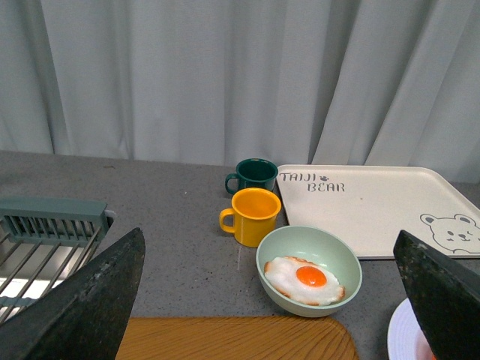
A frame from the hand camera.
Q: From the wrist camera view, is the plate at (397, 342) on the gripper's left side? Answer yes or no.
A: no
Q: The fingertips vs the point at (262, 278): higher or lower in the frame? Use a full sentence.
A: In the frame, the fingertips appear higher than the point at (262, 278).
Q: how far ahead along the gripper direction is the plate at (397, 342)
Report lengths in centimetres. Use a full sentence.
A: For the fingertips to be even with the plate at (397, 342), the arm must advance 11.7 cm.
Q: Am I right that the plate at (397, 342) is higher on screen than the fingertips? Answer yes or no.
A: No.
